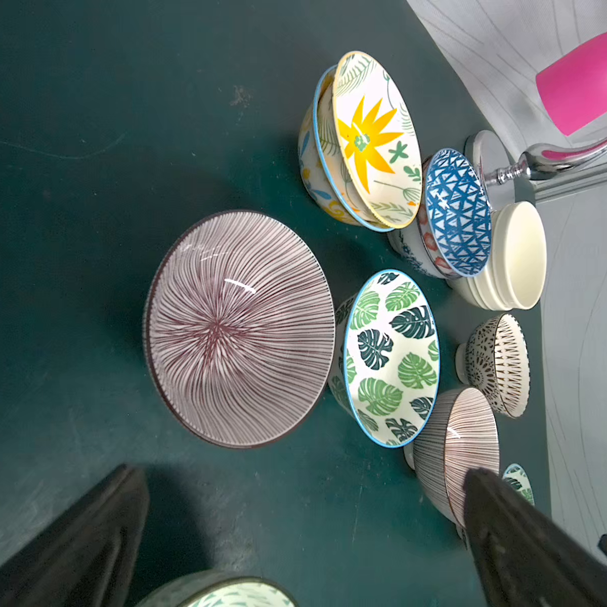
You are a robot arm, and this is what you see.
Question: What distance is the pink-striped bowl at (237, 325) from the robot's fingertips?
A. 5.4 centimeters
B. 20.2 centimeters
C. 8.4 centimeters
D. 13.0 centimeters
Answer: D.

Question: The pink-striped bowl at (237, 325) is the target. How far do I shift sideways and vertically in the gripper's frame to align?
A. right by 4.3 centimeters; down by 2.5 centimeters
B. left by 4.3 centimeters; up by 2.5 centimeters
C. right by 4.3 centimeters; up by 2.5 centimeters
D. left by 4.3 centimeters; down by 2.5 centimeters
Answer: D.

